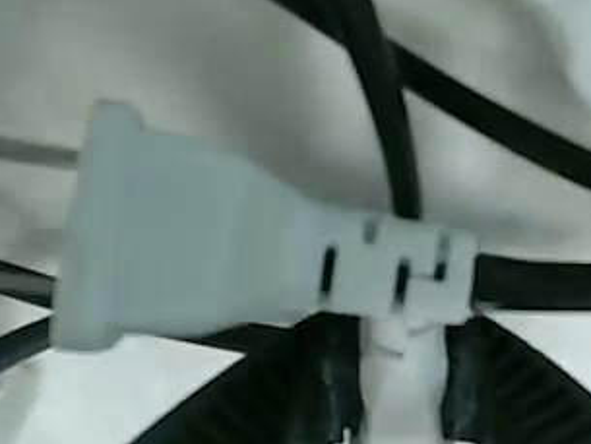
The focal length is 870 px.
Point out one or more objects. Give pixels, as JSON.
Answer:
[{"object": "two-prong plug", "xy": [208, 249]}]

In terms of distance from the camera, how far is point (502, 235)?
112 millimetres

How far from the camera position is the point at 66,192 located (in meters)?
0.128

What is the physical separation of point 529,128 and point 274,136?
0.037 metres

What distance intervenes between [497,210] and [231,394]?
0.041 m

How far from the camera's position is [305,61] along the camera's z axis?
104 mm

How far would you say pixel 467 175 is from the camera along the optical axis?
0.352 ft

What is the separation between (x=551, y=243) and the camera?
11.0 cm

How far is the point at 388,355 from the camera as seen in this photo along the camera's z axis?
115mm

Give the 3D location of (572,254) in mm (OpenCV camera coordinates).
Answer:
(36, 4, 111)

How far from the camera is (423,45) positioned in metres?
0.098

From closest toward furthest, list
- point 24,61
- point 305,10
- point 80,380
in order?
point 305,10 < point 24,61 < point 80,380

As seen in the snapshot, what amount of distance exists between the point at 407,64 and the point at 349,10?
0.015 meters

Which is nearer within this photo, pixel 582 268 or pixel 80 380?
pixel 582 268

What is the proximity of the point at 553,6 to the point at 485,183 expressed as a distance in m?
0.036

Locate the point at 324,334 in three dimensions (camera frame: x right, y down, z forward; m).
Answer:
(0.004, 0.016, 0.121)

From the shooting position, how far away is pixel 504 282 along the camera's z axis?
0.098 m

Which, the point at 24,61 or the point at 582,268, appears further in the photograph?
the point at 24,61
